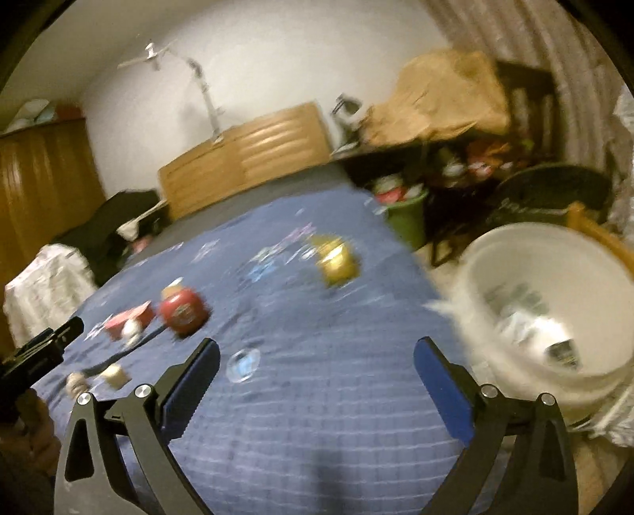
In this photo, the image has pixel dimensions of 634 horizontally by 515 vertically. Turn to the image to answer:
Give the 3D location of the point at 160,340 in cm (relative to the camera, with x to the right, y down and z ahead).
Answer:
(-27.0, 12.3, 34.8)

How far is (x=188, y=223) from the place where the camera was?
1.505 m

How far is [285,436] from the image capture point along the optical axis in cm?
15.5

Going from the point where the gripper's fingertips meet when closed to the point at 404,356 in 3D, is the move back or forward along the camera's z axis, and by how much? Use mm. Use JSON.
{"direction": "forward", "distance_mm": 60}

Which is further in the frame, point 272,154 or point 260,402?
point 272,154

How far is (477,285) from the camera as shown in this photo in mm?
269

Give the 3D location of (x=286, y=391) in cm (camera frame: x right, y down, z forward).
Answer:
(-2.6, 10.5, 18.9)

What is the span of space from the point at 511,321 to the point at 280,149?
185.5 cm

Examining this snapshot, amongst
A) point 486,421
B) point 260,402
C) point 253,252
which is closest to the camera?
point 486,421

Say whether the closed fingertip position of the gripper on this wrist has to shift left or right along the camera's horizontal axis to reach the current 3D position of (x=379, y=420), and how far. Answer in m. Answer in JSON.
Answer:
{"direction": "right", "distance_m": 0.045}

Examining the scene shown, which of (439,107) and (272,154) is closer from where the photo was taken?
(439,107)

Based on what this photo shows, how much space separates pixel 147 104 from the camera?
4.737 feet

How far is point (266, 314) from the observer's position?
305 mm

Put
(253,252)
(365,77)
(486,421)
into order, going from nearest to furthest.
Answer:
(486,421)
(253,252)
(365,77)

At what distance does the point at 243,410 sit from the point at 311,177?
1368mm

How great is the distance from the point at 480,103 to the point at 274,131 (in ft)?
4.815

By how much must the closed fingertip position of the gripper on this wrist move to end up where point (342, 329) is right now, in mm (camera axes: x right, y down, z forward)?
(25, 23, 109)

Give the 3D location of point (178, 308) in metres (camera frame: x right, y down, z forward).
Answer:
(-0.210, 0.060, 0.326)

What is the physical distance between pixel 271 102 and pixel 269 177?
25.23 inches

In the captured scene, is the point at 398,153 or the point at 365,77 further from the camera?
the point at 365,77

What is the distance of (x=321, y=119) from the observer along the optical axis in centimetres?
165.9

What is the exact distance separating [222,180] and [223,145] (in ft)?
0.972

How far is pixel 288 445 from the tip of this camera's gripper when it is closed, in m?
0.100

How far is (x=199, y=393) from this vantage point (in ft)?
0.263

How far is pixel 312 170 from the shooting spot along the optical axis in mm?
1597

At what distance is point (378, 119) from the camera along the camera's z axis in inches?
53.68

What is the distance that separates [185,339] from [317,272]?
23.0cm
